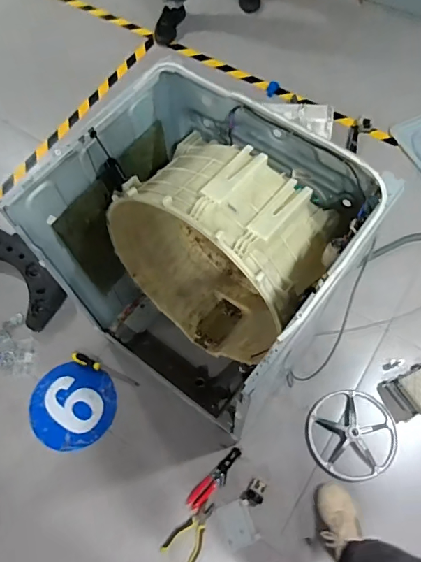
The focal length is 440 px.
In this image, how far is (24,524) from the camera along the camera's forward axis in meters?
1.284

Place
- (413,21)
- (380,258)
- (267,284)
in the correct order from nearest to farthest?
(267,284)
(380,258)
(413,21)

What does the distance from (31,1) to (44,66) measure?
345mm

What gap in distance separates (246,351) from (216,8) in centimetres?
186.4

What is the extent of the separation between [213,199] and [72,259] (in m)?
0.442

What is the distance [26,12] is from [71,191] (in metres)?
1.634

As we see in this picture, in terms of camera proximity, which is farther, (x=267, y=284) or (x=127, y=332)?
(x=127, y=332)

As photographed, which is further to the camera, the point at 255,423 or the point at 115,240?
the point at 255,423

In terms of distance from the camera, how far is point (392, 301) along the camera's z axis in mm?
1507

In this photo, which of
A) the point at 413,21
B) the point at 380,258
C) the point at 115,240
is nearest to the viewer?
the point at 115,240

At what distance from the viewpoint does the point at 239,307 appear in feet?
4.401

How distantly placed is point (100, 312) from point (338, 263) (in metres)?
0.844

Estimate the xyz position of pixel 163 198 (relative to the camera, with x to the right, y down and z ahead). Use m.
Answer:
(-0.095, -0.164, 0.878)

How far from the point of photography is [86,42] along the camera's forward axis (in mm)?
2023

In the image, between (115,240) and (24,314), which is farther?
(24,314)

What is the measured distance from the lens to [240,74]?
2.063 meters

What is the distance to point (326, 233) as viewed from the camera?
3.142ft

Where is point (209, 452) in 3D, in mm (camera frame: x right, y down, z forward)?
(-2, 530, 1336)

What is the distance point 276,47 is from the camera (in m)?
2.148

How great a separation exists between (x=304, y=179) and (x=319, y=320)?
510 mm

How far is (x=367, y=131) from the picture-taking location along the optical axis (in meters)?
1.812

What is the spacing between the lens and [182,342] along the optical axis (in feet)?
4.898

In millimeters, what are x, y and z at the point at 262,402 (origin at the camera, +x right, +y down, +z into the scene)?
(166, 387, 1373)
